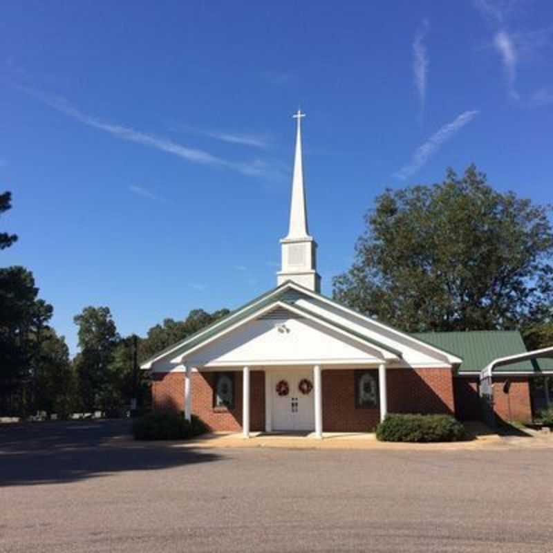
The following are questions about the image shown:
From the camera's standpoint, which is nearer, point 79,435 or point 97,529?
point 97,529

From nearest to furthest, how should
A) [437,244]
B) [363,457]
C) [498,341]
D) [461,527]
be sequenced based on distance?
[461,527] < [363,457] < [498,341] < [437,244]

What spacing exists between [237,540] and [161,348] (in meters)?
74.0

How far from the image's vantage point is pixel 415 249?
152 ft

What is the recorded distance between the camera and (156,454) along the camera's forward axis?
17.8 m

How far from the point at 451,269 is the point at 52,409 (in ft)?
106

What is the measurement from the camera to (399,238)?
46375 mm

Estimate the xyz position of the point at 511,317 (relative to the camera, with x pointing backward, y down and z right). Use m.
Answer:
(-47.03, 2.84, 16.26)

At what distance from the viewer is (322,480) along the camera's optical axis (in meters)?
12.3

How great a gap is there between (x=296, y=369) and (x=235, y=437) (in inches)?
149

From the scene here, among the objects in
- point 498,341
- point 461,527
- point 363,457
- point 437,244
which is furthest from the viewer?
point 437,244

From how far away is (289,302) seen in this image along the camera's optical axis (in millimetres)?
25562

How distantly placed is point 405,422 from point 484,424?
28.4 ft

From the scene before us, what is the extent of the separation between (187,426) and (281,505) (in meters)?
14.2

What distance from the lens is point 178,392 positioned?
25609mm

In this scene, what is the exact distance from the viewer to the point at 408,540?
7.27 m

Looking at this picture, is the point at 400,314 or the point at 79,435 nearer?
the point at 79,435

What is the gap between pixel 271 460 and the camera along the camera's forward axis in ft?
53.2

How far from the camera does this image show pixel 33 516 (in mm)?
8852

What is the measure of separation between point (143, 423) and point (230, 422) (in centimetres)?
410

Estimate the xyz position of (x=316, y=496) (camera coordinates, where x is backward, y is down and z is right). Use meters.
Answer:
(-10.25, 3.31, 0.60)

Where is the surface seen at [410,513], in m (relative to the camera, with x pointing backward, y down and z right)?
(-8.82, 3.07, 1.73)

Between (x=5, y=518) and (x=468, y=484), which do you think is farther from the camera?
(x=468, y=484)
